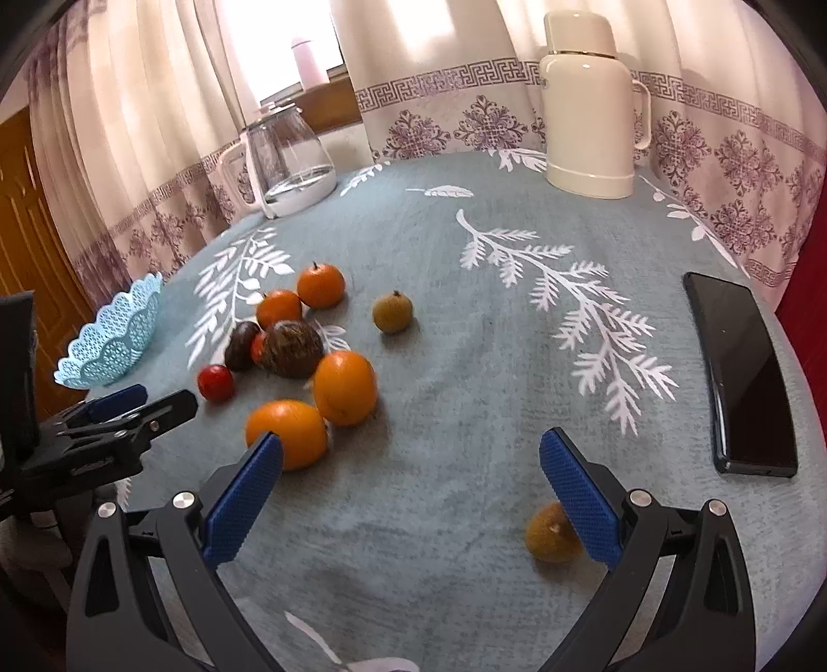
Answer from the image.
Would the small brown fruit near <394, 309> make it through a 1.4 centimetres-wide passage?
no
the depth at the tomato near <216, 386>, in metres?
0.199 metres.
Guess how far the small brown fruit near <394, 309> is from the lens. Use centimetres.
It's 20.9 centimetres away.
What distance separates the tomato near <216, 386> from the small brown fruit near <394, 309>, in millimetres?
Around 141 millimetres.
